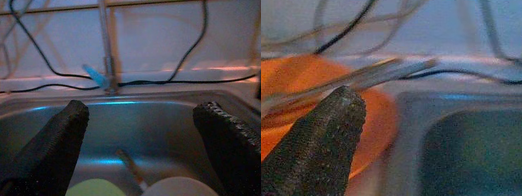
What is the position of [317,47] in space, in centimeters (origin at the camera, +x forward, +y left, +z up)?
(46.6, 11.3, 7.9)

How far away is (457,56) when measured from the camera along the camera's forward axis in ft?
1.536

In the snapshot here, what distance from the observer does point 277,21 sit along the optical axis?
0.459m

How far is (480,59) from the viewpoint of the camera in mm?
462

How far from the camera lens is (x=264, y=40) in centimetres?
47.5

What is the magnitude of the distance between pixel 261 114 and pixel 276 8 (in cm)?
20.5

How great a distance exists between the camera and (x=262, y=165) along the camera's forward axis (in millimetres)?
68

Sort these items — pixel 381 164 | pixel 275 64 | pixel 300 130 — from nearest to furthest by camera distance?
pixel 300 130 < pixel 381 164 < pixel 275 64

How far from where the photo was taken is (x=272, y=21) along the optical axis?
0.460 meters

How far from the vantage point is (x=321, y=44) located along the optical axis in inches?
18.21

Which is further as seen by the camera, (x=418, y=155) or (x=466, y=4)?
(x=466, y=4)

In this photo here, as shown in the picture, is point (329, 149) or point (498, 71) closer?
point (329, 149)

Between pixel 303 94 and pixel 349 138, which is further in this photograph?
pixel 303 94

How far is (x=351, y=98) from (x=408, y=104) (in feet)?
1.014

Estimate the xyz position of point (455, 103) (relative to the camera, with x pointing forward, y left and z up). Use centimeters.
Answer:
(40.8, -9.1, -0.8)

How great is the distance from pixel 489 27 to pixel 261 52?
1.179ft

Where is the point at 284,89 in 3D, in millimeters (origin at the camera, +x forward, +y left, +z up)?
(366, 126, 11)

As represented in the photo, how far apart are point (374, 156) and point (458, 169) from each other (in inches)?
6.90

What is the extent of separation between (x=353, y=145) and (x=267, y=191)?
0.038 metres

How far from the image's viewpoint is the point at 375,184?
263mm

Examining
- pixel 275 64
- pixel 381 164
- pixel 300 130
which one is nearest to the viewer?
pixel 300 130

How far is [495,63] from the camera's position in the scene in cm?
45.5

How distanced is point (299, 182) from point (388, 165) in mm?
229
